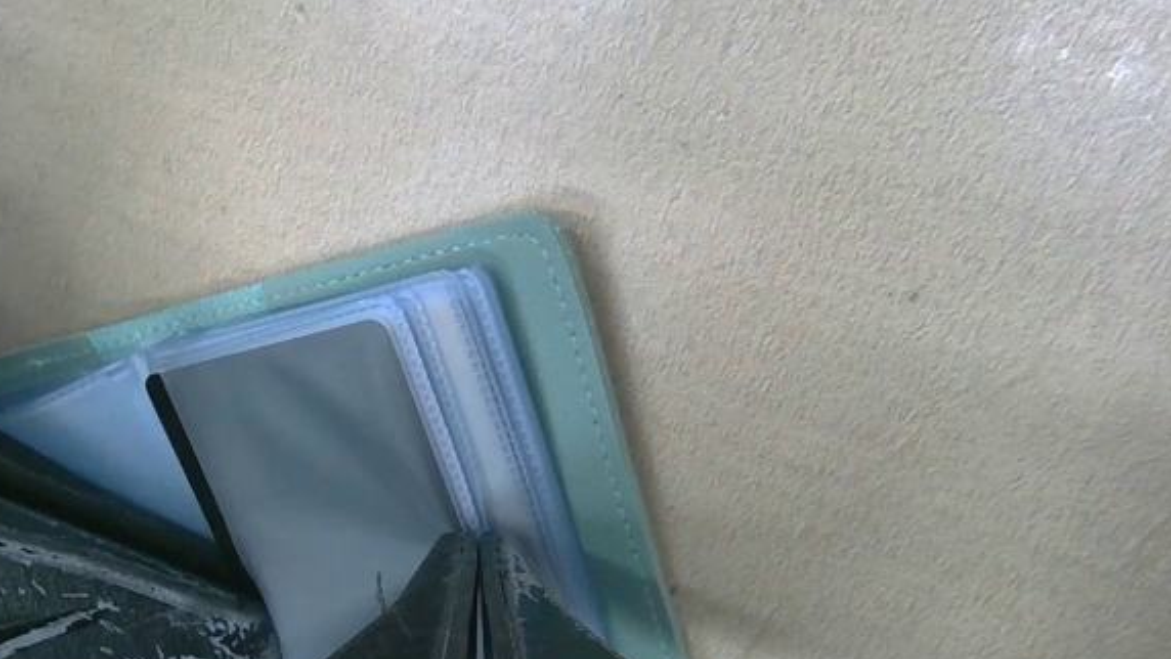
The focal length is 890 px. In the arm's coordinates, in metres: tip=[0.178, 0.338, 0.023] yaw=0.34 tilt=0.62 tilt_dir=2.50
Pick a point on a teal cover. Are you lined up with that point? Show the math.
Teal cover: at (602, 453)
Where the gripper would land if it went straight down: (514, 523)
Gap right in the picture ≈ 0.016 m
Gap up in the picture ≈ 0.016 m
Picture right, in the arm's axes = (cos(yaw), sin(yaw)) = (cos(0.34), sin(0.34)) = (0.943, 0.333)
Picture up, in the arm's axes = (-sin(yaw), cos(yaw)) = (-0.333, 0.943)
Move = gap right * picture right + gap up * picture up = 0.016 * (0.943, 0.333) + 0.016 * (-0.333, 0.943) = (0.010, 0.020) m
Target = tip + move = (0.178, 0.338) + (0.010, 0.020) = (0.188, 0.358) m
Length of the move = sqrt(0.010^2 + 0.020^2) = 0.022 m
Lined up (within 0.02 m)? 0.022 >= 0.02, so no
